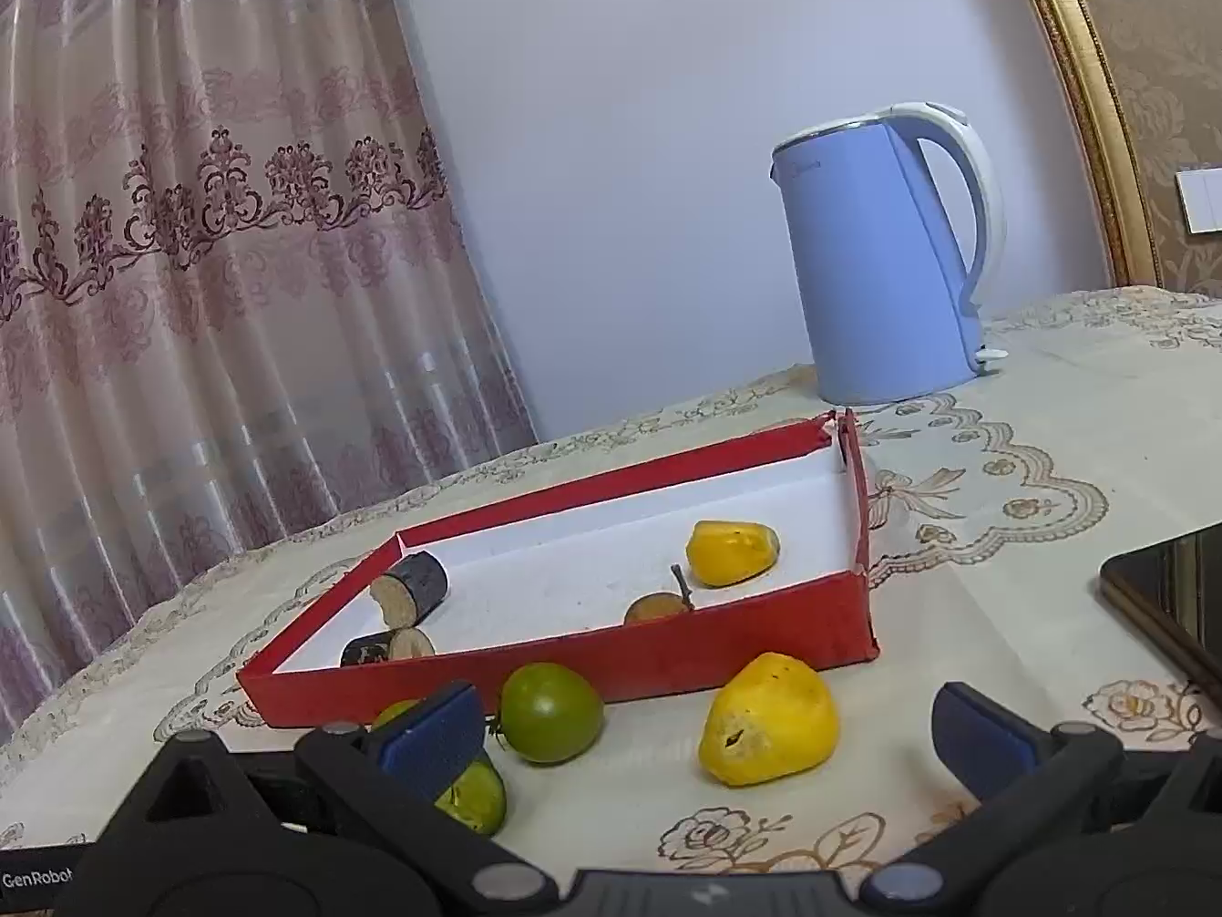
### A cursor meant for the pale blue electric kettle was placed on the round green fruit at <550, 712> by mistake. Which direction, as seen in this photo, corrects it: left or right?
Right.

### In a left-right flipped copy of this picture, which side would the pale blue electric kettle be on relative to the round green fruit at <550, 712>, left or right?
Left.

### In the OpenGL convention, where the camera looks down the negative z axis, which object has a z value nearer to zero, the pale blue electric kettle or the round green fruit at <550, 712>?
The round green fruit.

